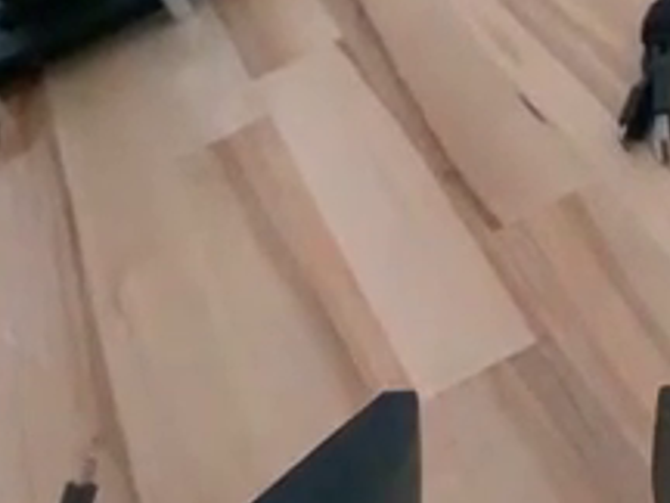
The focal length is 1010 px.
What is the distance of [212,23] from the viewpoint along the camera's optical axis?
0.509 m

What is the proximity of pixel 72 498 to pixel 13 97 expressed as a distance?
285 mm

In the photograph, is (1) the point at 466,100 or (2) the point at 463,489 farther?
(1) the point at 466,100

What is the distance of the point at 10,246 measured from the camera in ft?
1.434

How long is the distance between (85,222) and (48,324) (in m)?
0.053

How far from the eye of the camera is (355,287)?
0.354 metres

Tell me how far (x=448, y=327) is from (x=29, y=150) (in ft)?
0.806

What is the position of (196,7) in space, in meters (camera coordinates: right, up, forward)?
(-0.068, 0.123, 0.523)

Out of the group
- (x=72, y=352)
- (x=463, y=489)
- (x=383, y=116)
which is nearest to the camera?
(x=463, y=489)

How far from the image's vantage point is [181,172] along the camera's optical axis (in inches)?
17.04

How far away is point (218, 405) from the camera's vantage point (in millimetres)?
339

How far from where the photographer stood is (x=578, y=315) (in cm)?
31.2

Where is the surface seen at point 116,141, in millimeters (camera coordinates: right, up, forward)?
(-96, 49, 466)

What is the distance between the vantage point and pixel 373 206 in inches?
14.94

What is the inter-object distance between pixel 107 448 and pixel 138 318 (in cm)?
5.5

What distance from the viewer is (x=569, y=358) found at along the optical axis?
302mm

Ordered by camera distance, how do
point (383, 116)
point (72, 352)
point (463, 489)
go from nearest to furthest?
point (463, 489) < point (72, 352) < point (383, 116)

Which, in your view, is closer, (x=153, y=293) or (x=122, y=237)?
(x=153, y=293)

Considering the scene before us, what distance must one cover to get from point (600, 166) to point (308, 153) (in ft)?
0.397

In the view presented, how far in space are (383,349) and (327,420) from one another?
30mm

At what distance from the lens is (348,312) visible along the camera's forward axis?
0.347m

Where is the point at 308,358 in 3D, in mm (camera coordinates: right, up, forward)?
(-8, -36, 339)
